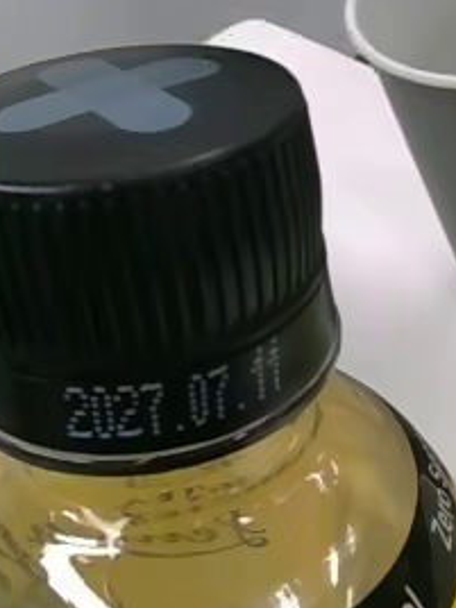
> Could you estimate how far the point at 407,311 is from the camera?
Its depth is about 612 millimetres.
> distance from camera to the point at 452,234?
Around 508 millimetres.
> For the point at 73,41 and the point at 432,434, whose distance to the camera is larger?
It would be the point at 73,41.
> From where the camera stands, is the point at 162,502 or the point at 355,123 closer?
Should be the point at 162,502.
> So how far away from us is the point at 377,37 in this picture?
Depth: 470 millimetres.
